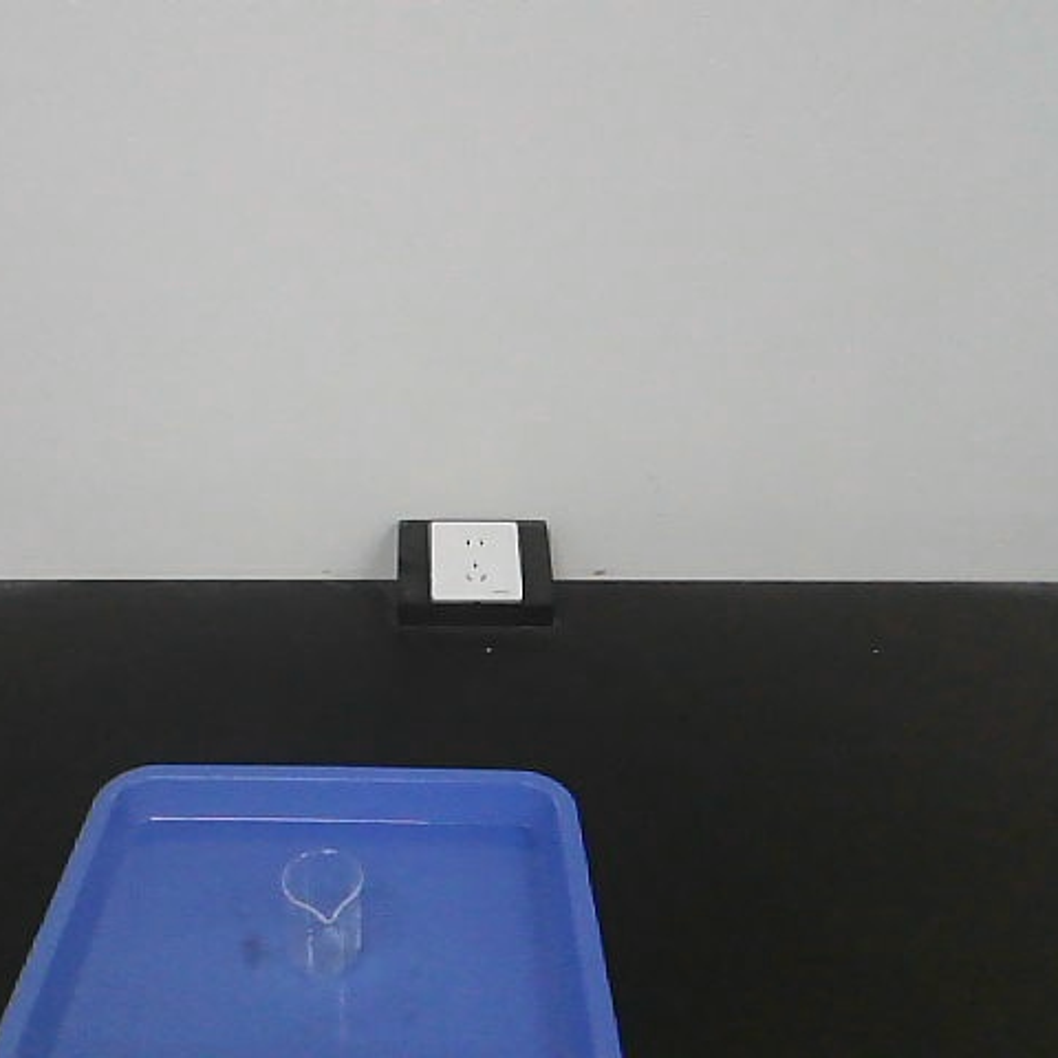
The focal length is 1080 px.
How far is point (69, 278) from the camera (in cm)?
97.4
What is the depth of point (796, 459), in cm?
104.6
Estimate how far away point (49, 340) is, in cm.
99.5
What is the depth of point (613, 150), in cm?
92.5
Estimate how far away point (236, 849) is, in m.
0.745
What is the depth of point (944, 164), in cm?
93.4
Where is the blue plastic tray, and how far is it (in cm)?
(179, 878), 72.5 cm
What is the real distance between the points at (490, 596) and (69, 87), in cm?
57.1
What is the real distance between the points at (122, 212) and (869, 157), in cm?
64.9
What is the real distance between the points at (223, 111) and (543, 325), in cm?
33.1
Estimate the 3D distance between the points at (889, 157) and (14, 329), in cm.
78.8
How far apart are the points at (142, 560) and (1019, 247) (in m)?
0.864
